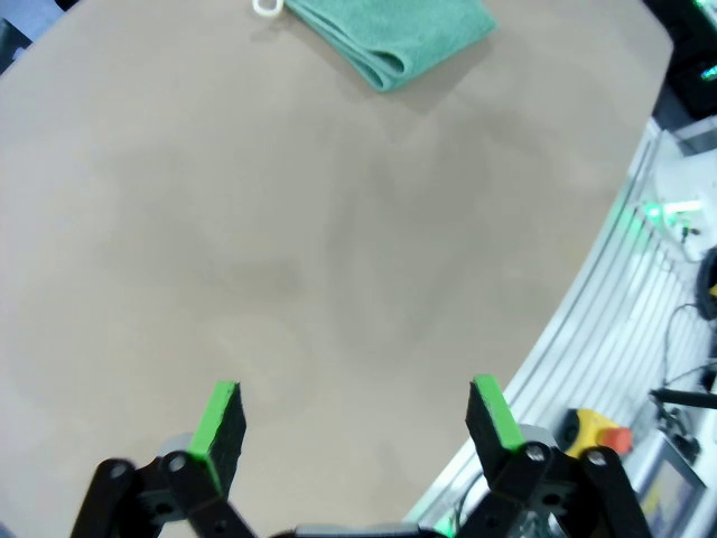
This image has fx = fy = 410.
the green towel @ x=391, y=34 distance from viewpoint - 35.6 centimeters
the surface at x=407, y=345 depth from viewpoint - 33.7 centimeters
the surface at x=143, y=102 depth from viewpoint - 29.8 centimeters
